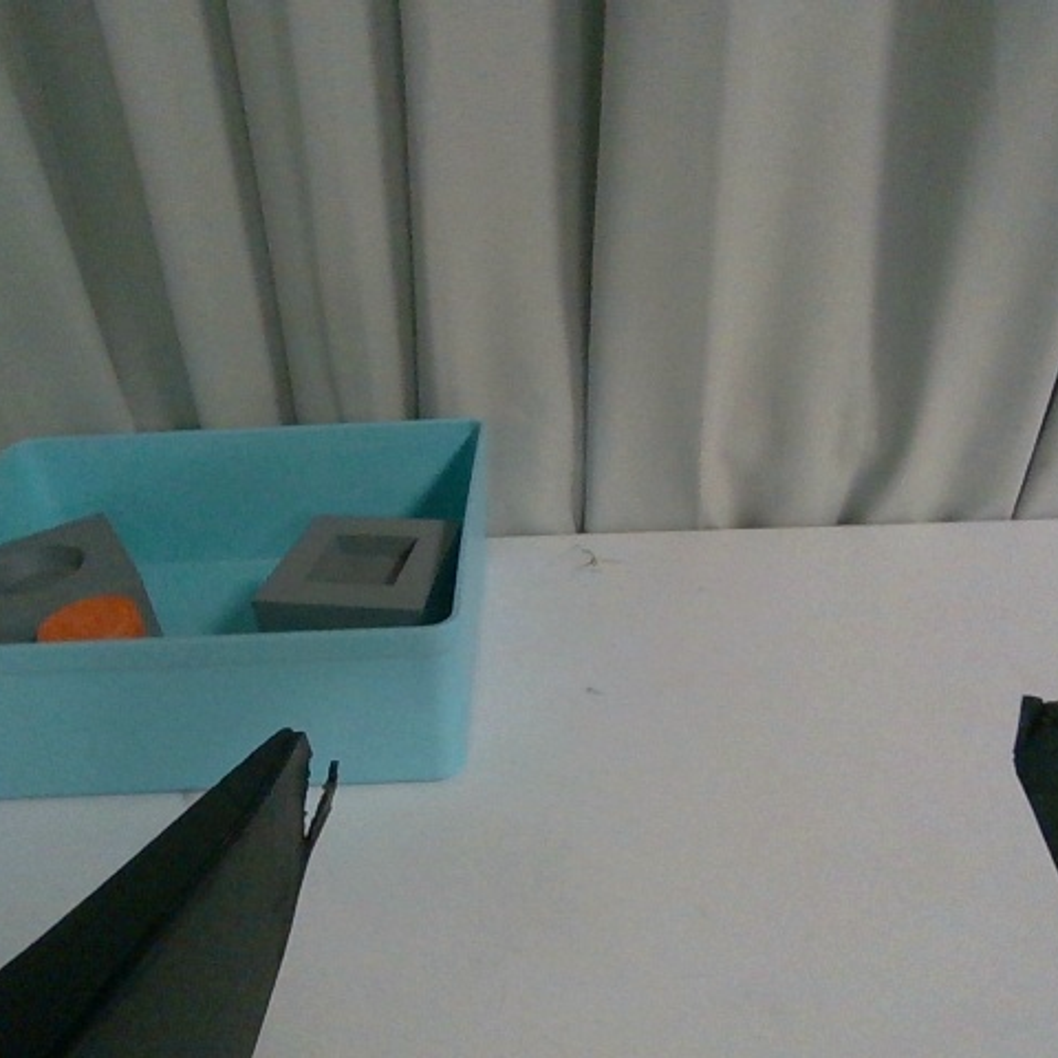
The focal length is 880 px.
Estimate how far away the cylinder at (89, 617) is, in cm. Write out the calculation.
Physical size ~ 4.9 cm
Opposite edges: (42, 620), (141, 615)
Size in pixels = sqrt((141 - 42)**2 + (620 - 615)**2) = 99 px
Distance = focal length * physical size / size in pixels = 880 * 4.9 / 99 = 43.6 cm
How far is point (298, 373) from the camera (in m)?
0.578
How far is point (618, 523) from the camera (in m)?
0.650
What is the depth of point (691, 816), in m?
0.423
